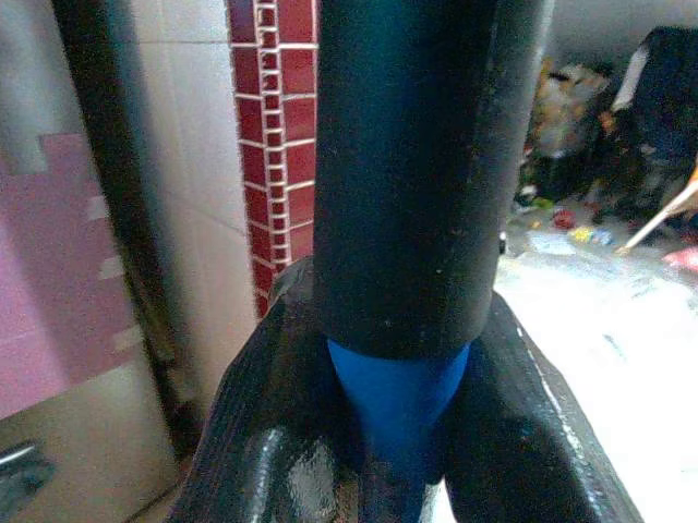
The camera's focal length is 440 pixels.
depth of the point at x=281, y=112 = 18.5 inches
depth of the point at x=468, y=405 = 2.4 inches
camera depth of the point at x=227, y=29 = 18.7 inches
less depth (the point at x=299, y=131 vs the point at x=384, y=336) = the point at x=384, y=336
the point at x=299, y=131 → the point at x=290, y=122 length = 0.6 inches
